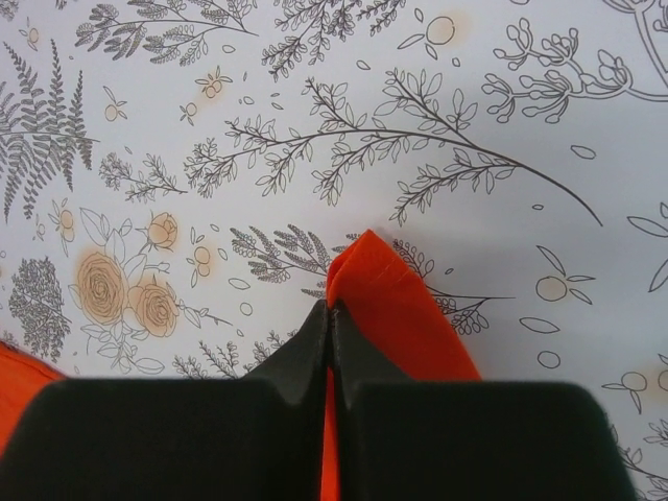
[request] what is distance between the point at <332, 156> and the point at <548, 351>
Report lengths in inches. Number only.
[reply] 3.9
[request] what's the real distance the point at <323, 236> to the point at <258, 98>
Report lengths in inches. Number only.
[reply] 2.4
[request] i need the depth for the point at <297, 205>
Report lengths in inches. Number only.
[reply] 6.3
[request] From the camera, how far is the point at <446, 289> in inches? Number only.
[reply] 5.5
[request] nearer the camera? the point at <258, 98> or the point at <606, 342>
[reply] point at <606, 342>
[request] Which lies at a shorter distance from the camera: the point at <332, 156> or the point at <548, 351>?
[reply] point at <548, 351>
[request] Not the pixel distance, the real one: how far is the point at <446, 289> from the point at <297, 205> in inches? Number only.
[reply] 2.5
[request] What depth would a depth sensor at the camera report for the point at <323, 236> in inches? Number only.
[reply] 6.2
